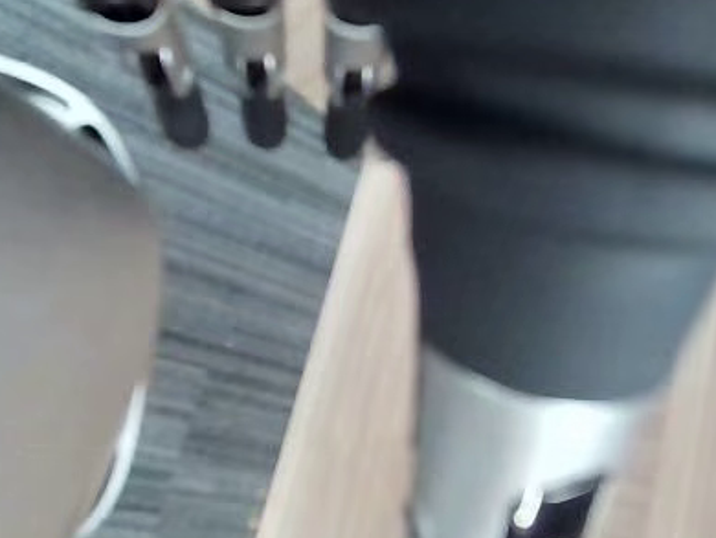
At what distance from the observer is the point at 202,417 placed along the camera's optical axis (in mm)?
593

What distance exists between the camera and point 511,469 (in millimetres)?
78

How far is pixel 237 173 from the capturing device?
0.628m

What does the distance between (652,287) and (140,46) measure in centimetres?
13.5

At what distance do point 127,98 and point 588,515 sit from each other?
1.959 ft

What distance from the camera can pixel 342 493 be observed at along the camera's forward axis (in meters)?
0.582

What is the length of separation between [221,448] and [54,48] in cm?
44.3

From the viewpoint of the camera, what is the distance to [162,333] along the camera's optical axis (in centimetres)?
57.6

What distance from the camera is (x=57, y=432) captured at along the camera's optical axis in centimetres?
12.1

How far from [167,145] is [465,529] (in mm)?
575

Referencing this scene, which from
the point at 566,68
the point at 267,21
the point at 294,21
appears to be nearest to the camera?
the point at 566,68

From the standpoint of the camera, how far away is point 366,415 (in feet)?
1.984

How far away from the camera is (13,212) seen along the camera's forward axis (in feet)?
0.359

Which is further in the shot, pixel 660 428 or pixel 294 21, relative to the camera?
pixel 294 21

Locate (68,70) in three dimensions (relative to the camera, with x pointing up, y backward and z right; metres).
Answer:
(0.197, -0.543, -0.286)

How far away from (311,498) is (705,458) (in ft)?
1.288

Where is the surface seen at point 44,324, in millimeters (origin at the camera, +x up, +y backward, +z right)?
(-12, -115, -67)

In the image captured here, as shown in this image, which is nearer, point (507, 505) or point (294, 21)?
point (507, 505)

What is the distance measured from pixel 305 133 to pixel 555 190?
2.116 feet

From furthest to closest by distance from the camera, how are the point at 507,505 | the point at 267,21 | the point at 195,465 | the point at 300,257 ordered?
the point at 300,257, the point at 195,465, the point at 267,21, the point at 507,505

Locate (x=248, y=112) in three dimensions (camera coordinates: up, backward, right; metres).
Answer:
(0.055, -0.192, -0.038)

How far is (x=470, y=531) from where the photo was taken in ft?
0.283

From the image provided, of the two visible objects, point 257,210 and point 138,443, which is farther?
point 257,210
